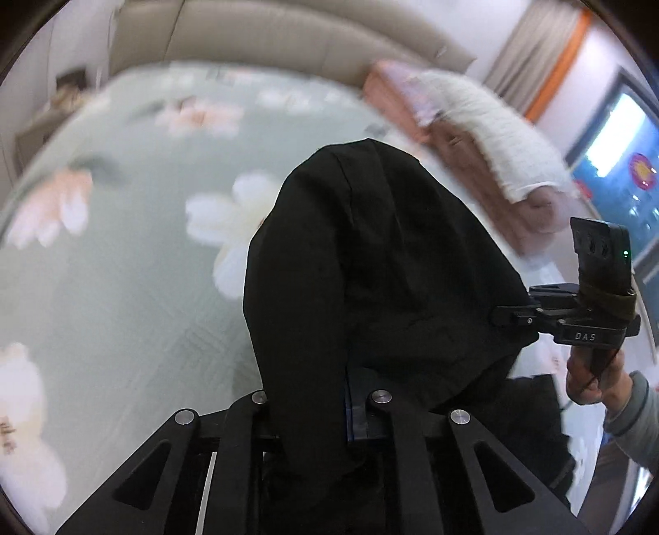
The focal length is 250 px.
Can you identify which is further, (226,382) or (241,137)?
(241,137)

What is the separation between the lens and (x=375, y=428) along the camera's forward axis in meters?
0.068

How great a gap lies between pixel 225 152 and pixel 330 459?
1.405 ft

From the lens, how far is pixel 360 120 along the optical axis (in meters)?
0.718

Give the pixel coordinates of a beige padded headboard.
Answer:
(288,37)

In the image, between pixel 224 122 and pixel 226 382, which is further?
pixel 224 122

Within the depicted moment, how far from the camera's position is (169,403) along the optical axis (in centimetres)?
15.6

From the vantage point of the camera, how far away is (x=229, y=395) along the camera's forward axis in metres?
0.180

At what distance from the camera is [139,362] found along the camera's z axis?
0.163 m

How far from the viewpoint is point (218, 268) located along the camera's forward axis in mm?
242

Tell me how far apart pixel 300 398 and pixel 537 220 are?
784 millimetres

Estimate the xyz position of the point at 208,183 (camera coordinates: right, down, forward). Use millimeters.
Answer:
(-160, -133, 306)

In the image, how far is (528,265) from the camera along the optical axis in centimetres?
60.6

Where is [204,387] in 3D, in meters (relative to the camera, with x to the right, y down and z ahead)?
(-0.097, 0.087, 0.176)

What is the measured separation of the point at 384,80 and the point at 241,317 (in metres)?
1.140

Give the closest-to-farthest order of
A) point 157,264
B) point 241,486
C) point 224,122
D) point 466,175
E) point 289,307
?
point 241,486 → point 289,307 → point 157,264 → point 224,122 → point 466,175

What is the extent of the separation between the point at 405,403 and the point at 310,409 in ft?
0.101

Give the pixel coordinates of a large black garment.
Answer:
(379, 271)

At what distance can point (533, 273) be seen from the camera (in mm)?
589

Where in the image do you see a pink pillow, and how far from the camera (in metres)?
[393,99], 0.828 metres

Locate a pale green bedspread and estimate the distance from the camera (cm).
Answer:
(136, 288), 19.5 cm
